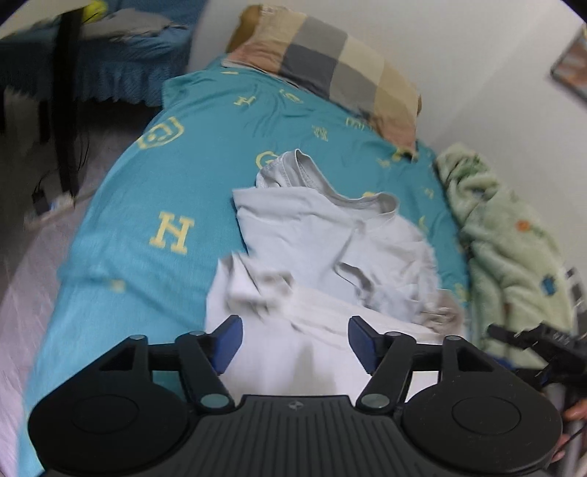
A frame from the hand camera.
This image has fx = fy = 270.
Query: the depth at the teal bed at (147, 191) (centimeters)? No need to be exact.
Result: 29 cm.
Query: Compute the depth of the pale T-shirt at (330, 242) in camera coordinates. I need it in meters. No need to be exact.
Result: 0.33 m.
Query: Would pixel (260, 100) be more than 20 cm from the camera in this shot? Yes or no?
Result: Yes.
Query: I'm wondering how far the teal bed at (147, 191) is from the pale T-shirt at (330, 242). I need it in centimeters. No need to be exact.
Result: 23 cm.
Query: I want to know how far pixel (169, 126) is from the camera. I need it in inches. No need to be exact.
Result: 15 in.
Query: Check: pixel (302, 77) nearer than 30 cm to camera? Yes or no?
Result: No.
